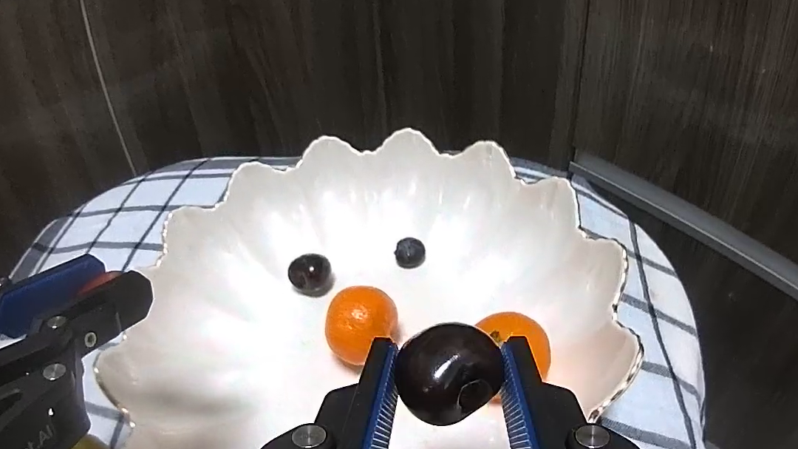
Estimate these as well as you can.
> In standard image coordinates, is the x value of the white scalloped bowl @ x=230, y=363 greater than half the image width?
no
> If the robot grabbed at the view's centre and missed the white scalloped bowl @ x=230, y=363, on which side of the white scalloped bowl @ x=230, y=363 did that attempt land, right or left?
right
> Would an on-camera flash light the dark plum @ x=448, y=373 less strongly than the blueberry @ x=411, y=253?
no
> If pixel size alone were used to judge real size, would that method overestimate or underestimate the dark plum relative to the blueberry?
overestimate
